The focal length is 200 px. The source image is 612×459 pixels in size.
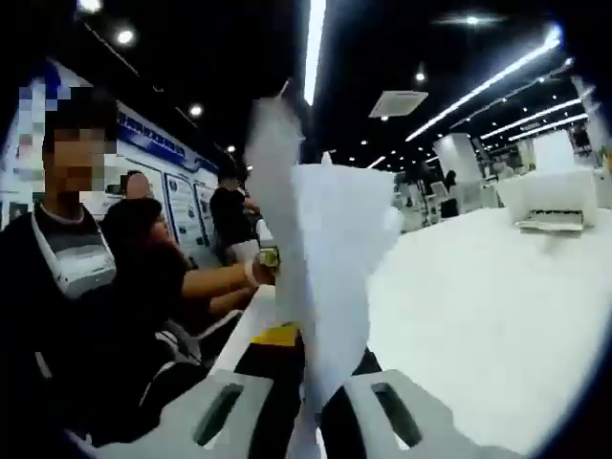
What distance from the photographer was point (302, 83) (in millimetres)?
2044

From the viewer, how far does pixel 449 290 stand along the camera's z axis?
0.266 m

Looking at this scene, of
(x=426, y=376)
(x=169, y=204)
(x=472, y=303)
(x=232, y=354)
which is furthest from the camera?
(x=169, y=204)

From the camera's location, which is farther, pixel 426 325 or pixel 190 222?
pixel 190 222

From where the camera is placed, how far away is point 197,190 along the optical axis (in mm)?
2698

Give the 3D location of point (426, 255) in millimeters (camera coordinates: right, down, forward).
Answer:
(323, 63, 471)

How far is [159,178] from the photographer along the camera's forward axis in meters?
1.730

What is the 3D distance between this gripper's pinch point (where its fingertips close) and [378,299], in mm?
247

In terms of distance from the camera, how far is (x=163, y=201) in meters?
1.773

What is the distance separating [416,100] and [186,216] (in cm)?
403.8

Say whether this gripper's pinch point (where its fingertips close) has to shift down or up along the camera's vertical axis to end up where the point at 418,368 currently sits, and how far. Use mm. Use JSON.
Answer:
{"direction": "down", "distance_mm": 83}

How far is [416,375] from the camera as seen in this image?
0.138 meters

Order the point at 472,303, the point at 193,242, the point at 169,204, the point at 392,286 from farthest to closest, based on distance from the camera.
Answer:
the point at 193,242 → the point at 169,204 → the point at 392,286 → the point at 472,303

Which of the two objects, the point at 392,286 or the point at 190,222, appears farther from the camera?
the point at 190,222

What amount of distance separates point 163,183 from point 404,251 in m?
2.364

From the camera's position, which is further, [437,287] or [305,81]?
[305,81]

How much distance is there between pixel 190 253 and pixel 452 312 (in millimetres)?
2472

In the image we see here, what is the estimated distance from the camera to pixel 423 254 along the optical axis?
0.492m

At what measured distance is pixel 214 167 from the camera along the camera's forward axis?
371.5 cm

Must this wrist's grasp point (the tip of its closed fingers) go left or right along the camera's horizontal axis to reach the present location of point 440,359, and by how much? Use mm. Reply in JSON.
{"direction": "right", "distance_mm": 128}

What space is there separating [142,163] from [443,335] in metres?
2.365

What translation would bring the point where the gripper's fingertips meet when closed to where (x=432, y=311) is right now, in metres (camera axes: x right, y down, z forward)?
(0.172, 0.060, 0.108)

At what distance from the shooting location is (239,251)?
5.717ft

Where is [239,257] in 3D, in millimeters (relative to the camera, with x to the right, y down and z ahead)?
(-606, 229, 1738)

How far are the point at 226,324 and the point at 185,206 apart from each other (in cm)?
203.8

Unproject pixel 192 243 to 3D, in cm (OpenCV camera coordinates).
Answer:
(-140.9, 13.7, 220.6)

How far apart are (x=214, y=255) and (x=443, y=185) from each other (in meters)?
3.971
